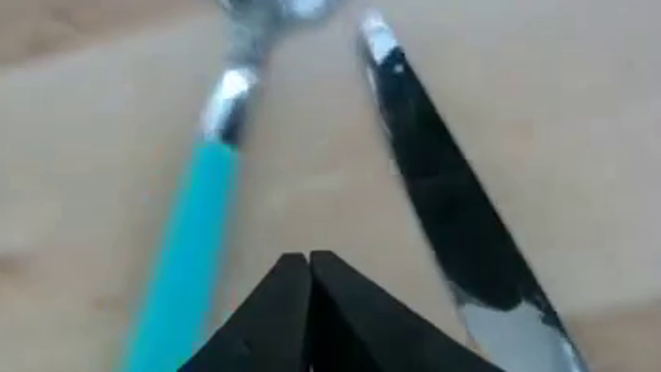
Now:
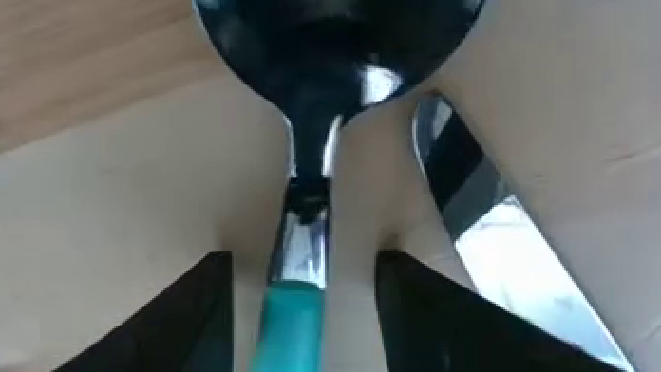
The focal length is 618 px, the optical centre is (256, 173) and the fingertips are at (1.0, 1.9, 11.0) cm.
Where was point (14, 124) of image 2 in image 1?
[86, 26]
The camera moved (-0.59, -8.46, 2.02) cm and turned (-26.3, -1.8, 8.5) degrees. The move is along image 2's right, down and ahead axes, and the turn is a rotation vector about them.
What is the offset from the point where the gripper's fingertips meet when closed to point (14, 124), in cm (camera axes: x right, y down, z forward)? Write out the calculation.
Same point in image 1: (86, 26)
Lens distortion: small
With the camera's turn undone = (86, 26) rotated by (26.3, 1.8, -8.5) degrees = (19, -298)
Disparity in y = -298 - 124 = -422 px
Pixels from centre = -298 - 173 = -471 px
Depth = (focal length * move down - pixels from centre * move ahead) / disparity = (618 * (-8.46) - (-471) * 2.02) / (-422) = (-5228.28 - (-951.42)) / (-422) = -4276.86 / (-422) = 10.1 cm
Right of the camera = (x - centre x) * depth / focal length = (14 - 256) * 10.1 / 618 = -4.0 cm
Down from the camera = (y - centre y) * depth / focal length = (124 - 173) * 10.1 / 618 = -0.8 cm
From the fingertips = (right, down, depth) - fingertips = (-4.0, -0.8, 10.1) - (1.0, 1.9, 11.0) = (-5.0, -2.7, -0.9) cm
Between the fingers? no
